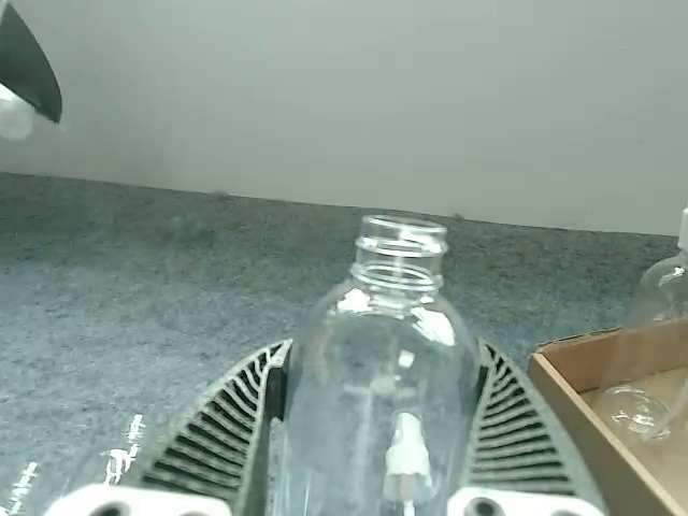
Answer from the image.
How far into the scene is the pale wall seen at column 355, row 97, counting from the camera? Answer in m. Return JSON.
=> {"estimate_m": 0.437}
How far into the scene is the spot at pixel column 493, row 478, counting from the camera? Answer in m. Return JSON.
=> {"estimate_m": 0.098}
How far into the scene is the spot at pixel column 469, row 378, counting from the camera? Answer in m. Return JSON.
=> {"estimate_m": 0.130}
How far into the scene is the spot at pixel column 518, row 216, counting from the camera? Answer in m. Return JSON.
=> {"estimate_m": 0.459}
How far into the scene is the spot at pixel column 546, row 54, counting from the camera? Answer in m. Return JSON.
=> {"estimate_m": 0.385}
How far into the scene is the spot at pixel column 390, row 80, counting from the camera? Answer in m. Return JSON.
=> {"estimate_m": 0.423}
